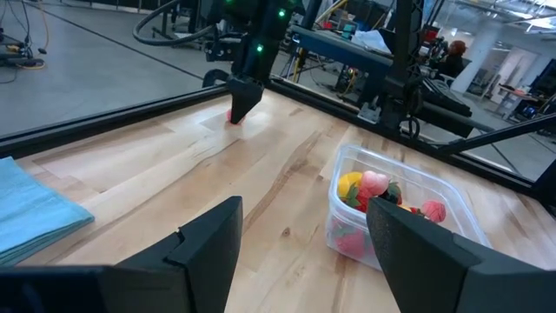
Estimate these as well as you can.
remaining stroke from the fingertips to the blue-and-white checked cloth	can't see any blue-and-white checked cloth
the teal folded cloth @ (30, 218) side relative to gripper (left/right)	left
